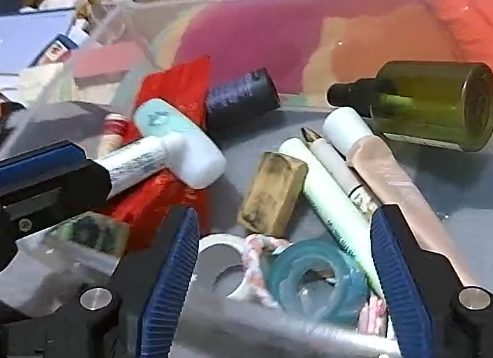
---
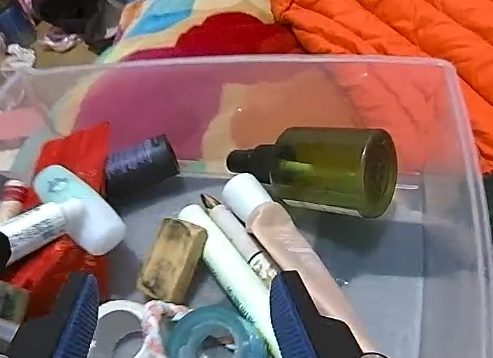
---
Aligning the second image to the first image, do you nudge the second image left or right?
Right
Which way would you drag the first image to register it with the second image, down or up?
Down
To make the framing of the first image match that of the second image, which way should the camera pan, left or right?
Right
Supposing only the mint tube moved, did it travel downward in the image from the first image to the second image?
Yes
